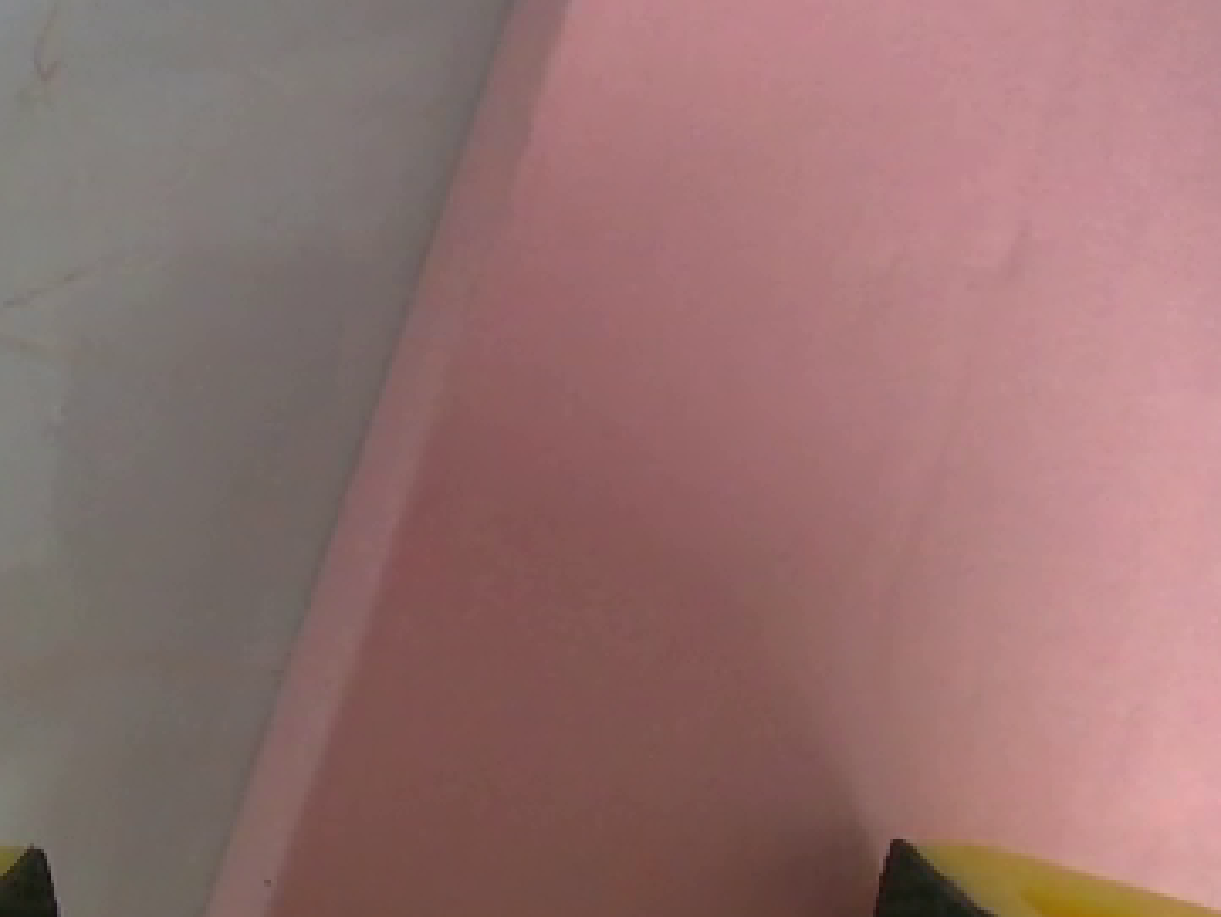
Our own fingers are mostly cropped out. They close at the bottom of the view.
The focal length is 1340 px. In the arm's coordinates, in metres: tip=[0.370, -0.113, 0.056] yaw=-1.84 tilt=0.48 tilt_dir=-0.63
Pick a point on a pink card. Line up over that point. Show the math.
Pink card: at (887, 356)
Spot straight below the gripper: (470, 912)
Offset right in the picture ≈ 0.030 m
Offset up in the picture ≈ 0.038 m
Picture right, in the arm's axes = (cos(yaw), sin(yaw)) = (cos(-1.84), sin(-1.84)) = (-0.266, -0.964)
Picture up, in the arm's axes = (-sin(yaw), cos(yaw)) = (0.964, -0.266)
Move = offset right × picture right + offset up × picture up = 0.030 × (-0.266, -0.964) + 0.038 × (0.964, -0.266) = (0.029, -0.039) m
Target = tip + move = (0.370, -0.113) + (0.029, -0.039) = (0.399, -0.152) m
Length of the move = √(0.029² + (-0.039)²) = 0.049 m
Lined up before moving (within 0.02 m)? 0.049 ≥ 0.02, so no
